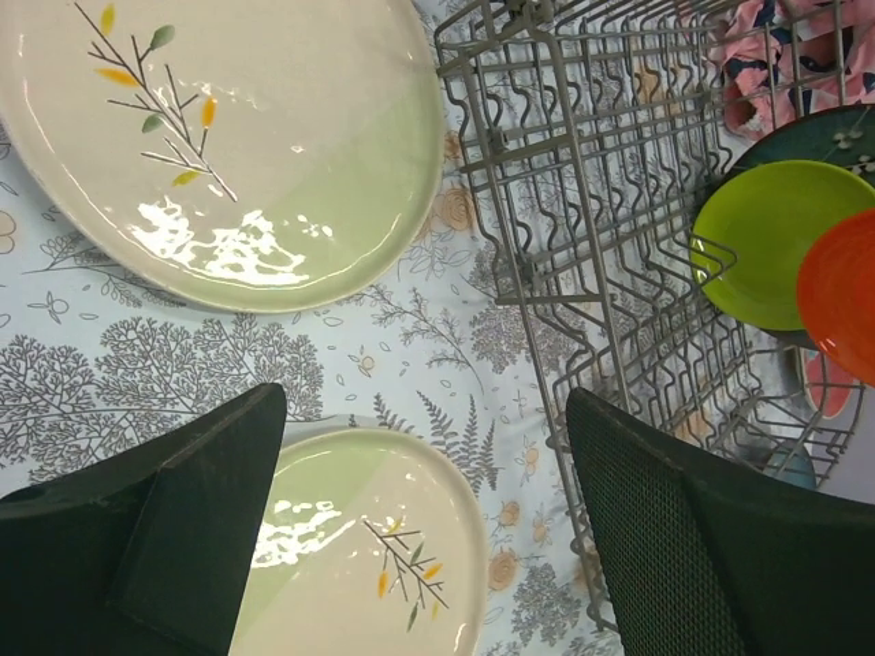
Input: If this photo were printed on thin paper, held up to a light and viewed from the back, on which side would the cream plate at 244,149 be: right or left?
[A] right
[B] left
Output: A
Input: If the robot shifts sideways to the camera's left, does it go away from or toward the orange plate at 837,274?
[A] toward
[B] away from
Output: B
